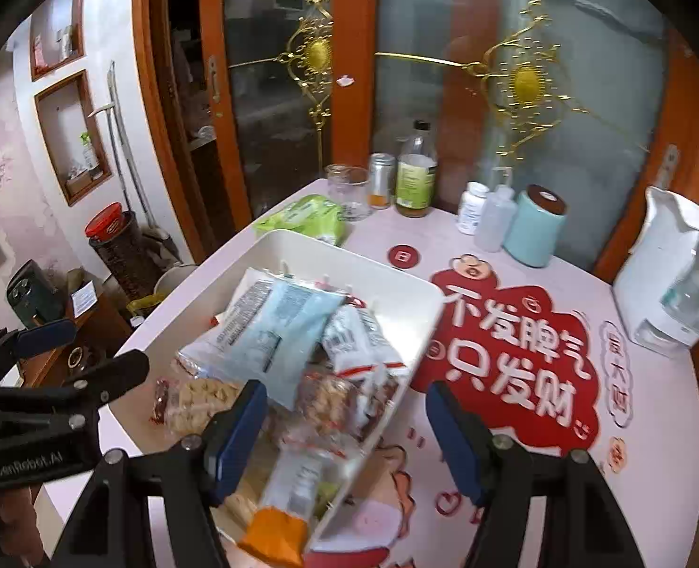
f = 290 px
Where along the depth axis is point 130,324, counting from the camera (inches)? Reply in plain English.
Relative to the camera, point 130,324 sits at a depth of 42.9 in.
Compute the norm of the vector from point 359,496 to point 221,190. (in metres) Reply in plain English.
A string stretched from point 359,496 to point 221,190 would measure 1.316 m.
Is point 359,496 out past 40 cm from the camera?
no
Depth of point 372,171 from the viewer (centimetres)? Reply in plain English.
Point 372,171 has a depth from the camera of 54.5 cm.
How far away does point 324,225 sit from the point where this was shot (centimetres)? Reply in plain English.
The distance from the camera to point 324,225 is 47.6 cm.
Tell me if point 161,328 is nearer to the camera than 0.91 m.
yes
